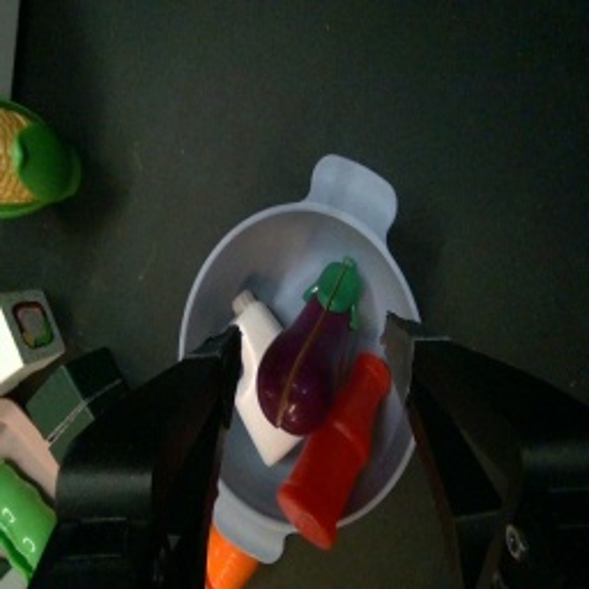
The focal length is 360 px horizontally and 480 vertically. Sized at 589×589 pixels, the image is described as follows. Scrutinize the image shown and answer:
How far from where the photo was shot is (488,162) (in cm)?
18.4

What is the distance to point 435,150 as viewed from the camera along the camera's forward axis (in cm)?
18.9

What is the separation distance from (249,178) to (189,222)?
42 millimetres

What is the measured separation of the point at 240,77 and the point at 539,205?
16.8 cm

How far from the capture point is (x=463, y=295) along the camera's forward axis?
0.628 ft

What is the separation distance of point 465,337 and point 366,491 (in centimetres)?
8.3

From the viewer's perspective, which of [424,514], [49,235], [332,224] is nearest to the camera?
[332,224]

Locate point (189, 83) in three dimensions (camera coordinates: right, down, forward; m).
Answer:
(-0.063, -0.092, 0.211)

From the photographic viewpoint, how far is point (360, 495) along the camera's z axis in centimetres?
16.2

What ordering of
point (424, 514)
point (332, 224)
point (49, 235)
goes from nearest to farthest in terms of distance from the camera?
point (332, 224) < point (424, 514) < point (49, 235)

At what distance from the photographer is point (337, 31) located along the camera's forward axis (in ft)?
0.636

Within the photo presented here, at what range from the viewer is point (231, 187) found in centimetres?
21.1

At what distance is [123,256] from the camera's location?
0.228 meters

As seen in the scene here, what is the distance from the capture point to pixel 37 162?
18.9cm

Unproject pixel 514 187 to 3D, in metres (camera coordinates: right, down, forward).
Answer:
(0.111, -0.040, 0.183)

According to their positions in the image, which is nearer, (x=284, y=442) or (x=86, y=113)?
(x=284, y=442)

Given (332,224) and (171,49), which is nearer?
(332,224)

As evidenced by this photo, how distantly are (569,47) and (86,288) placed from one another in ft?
0.953

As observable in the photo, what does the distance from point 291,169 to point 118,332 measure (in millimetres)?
136

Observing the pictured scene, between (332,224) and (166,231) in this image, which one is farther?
(166,231)

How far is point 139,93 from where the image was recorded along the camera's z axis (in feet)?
0.714

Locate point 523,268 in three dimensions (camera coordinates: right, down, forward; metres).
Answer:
(0.117, -0.010, 0.185)

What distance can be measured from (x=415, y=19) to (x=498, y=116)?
0.057 m
